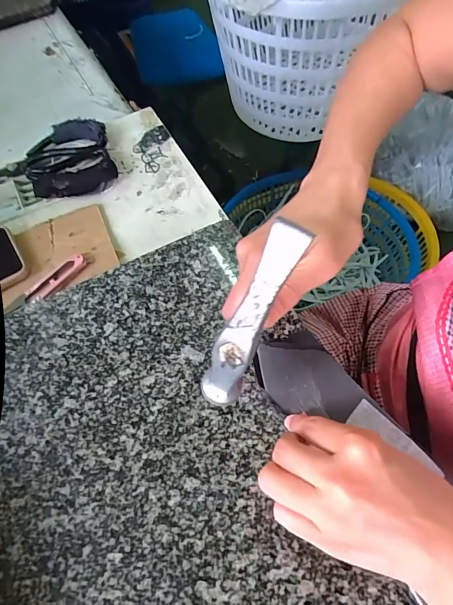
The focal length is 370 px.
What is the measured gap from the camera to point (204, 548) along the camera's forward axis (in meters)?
0.265

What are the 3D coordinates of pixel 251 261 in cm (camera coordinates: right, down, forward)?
(1.7, -2.7, 24.6)

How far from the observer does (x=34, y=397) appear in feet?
1.053

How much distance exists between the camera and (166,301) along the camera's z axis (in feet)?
1.182

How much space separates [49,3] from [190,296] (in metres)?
0.757

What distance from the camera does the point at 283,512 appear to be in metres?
0.228

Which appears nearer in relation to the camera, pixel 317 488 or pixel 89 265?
pixel 317 488

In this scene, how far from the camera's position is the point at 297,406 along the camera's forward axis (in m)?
0.307

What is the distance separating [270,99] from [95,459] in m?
0.773

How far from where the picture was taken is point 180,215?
432mm

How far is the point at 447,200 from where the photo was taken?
1.171m

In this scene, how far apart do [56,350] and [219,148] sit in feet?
4.673

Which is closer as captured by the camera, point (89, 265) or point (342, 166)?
point (342, 166)

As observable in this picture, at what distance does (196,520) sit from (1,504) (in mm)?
149

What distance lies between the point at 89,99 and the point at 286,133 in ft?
1.502

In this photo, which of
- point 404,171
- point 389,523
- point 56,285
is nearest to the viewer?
point 389,523

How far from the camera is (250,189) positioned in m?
1.054

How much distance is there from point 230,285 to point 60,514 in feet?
0.769

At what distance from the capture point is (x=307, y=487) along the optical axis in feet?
0.727

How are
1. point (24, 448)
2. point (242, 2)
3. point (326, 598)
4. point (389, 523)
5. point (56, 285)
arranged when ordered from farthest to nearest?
point (242, 2)
point (56, 285)
point (24, 448)
point (326, 598)
point (389, 523)

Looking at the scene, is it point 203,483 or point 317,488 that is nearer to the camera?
point 317,488

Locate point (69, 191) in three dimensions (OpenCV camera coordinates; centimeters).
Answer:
(-19.0, -13.3, 44.8)

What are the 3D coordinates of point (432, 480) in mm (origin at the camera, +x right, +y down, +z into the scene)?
(124, 107, 224)
